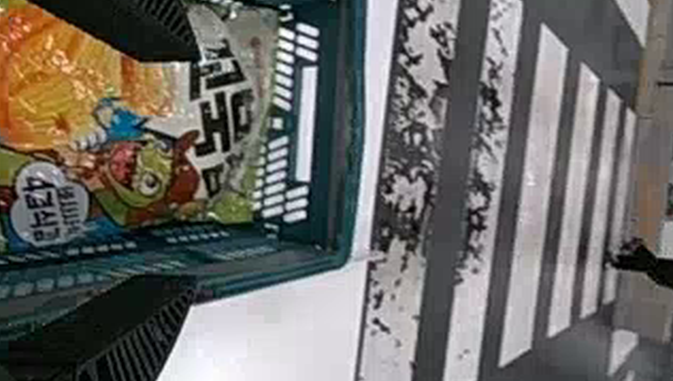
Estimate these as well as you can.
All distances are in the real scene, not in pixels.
Q: distance between the point at <326, 84> and the point at <559, 154>?

About 3.49 m.

Could you estimate how far the point at <333, 377> is from the camera?

About 0.58 m.

in the picture how much farther away the point at <559, 154> is than the point at <326, 84>

About 3.05 m.

I'd like to know the distance between the point at <333, 377> and the point at <409, 81>.

About 1.51 m.

Camera distance of the point at <339, 209>?

About 0.33 m.

Find the distance between the point at <588, 271> and the camera.

About 4.40 m.

The point at <339, 209> to the point at <625, 290>, how far?

About 6.48 m.

What's the range from the camera to the point at <409, 81>?

About 1.89 m.

